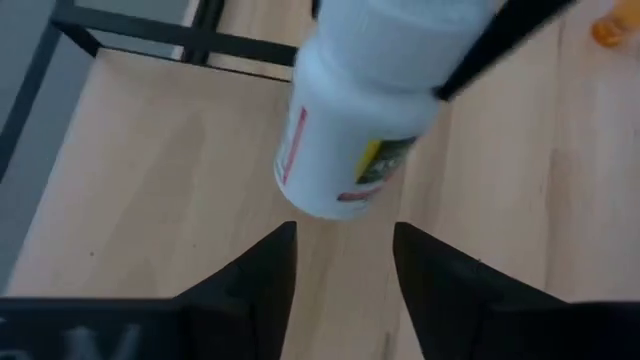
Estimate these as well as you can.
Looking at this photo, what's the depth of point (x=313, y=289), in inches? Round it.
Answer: 7 inches
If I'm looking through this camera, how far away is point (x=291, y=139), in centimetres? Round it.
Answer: 12 centimetres
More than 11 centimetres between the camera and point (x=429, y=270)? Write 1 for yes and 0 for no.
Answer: 0
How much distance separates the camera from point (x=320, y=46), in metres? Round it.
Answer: 0.09 metres
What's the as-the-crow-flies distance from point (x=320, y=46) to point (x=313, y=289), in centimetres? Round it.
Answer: 12 centimetres
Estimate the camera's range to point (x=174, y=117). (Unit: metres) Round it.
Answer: 0.19 metres
